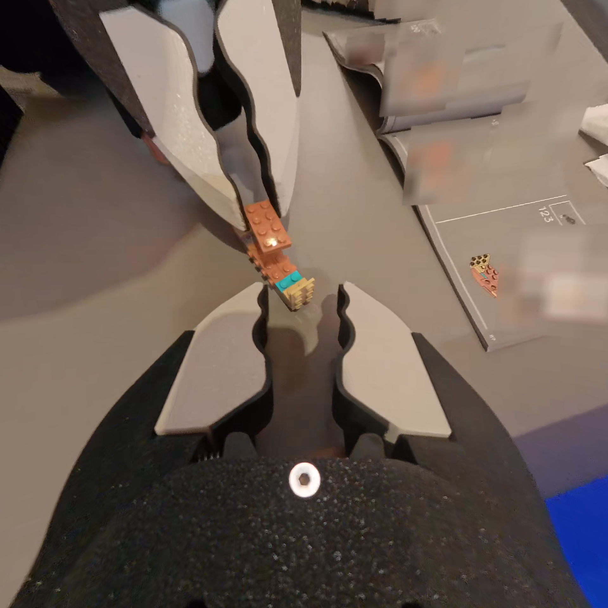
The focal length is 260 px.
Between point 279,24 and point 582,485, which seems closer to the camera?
point 279,24

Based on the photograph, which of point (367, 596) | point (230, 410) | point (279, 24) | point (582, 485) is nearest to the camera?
point (367, 596)

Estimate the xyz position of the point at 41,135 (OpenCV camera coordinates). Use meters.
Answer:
(-0.215, -0.138, 0.208)

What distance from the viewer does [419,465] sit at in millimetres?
56

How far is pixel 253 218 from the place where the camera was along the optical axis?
0.453 ft

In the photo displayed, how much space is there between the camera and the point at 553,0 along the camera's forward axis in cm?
30.8

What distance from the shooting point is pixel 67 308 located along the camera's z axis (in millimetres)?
160

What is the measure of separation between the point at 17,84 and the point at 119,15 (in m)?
0.243

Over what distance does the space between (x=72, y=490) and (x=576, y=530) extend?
171 millimetres

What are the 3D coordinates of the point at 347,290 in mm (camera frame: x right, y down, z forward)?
(20, -6, 118)

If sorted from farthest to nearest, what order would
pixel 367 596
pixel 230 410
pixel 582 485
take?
1. pixel 582 485
2. pixel 230 410
3. pixel 367 596

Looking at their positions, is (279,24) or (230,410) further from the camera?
(279,24)

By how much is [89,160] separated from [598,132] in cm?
42.3

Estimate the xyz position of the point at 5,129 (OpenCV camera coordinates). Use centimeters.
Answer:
(-23.7, -13.9, 20.2)

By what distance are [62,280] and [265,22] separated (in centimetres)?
18.5

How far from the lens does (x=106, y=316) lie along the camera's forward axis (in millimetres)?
159

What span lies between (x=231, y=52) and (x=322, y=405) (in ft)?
0.572

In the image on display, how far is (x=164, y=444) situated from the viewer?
0.193ft

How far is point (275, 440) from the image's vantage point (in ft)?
0.457

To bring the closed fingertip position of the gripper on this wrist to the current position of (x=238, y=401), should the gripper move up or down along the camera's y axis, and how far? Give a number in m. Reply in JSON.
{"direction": "down", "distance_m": 0.036}

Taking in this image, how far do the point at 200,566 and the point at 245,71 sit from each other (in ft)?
0.528

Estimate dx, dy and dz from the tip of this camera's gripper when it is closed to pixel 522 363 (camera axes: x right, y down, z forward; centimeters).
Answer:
(13.6, 4.7, 1.4)

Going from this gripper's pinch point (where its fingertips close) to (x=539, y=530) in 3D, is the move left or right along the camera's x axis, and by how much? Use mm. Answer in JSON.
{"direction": "right", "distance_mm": 44}

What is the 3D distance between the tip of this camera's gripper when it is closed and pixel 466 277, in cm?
11.6

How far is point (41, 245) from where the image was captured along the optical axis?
17.5 centimetres

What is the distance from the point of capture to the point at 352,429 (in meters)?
0.074
